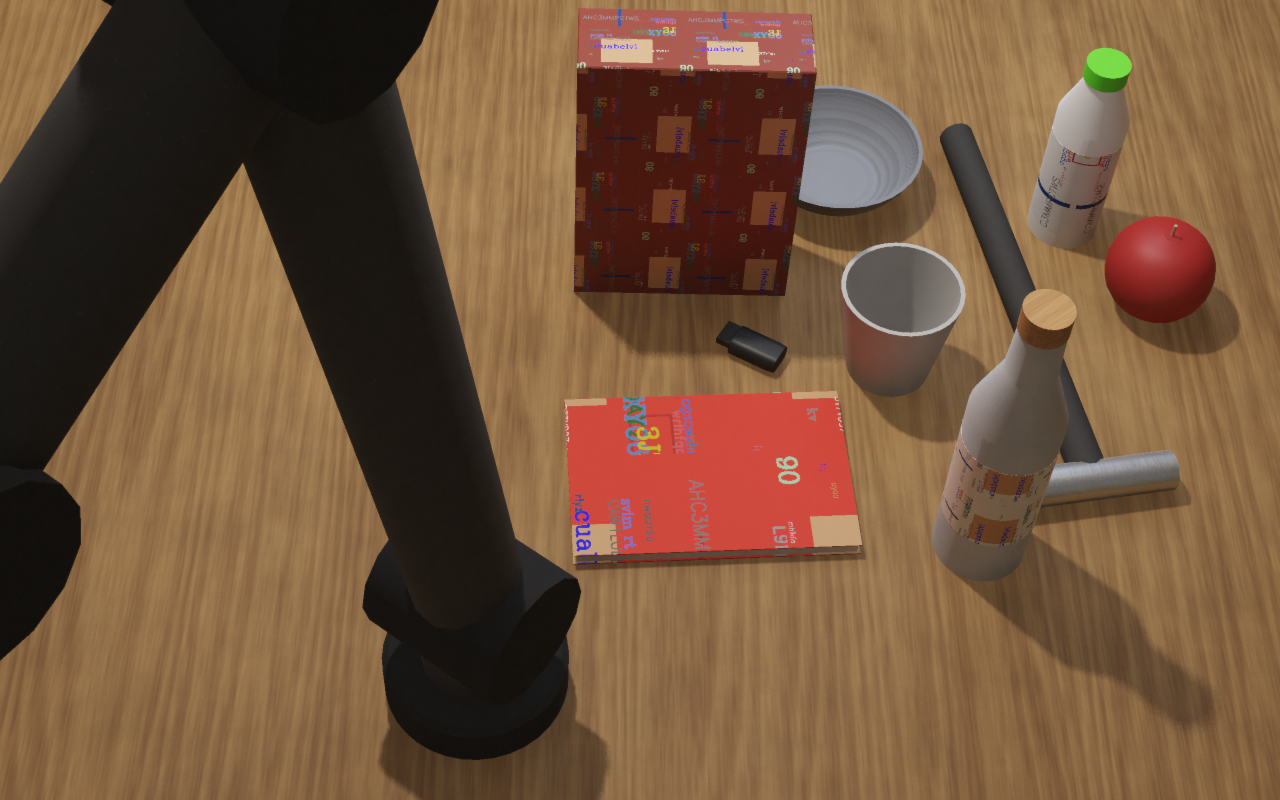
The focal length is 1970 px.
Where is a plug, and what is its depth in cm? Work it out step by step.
Position in the image: (752, 346)
Opposite edges: (720, 332), (781, 360)
Apparent span = √((781 − 720)² + (360 − 332)²) = 67 px
True span ≈ 4.8 cm
Depth = focal length × true span / apparent span = 1970 × 4.8 / 67 = 141.1 cm
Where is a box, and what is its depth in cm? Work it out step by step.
Position in the image: (689, 149)
Opposite edges: (576, 149), (804, 154)
Apparent span = √((804 − 576)² + (154 − 149)²) = 228 px
True span ≈ 14.9 cm
Depth = focal length × true span / apparent span = 1970 × 14.9 / 228 = 128.7 cm
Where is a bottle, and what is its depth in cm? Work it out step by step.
Position in the image: (1082, 153)
Opposite edges: (1049, 137), (1118, 158)
Apparent span = √((1118 − 1049)² + (158 − 137)²) = 72 px
True span ≈ 4.9 cm
Depth = focal length × true span / apparent span = 1970 × 4.9 / 72 = 134.1 cm
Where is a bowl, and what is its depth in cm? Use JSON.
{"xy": [856, 153], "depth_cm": 148.1}
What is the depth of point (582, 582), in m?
1.24
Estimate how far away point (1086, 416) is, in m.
1.31
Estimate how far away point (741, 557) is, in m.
1.26
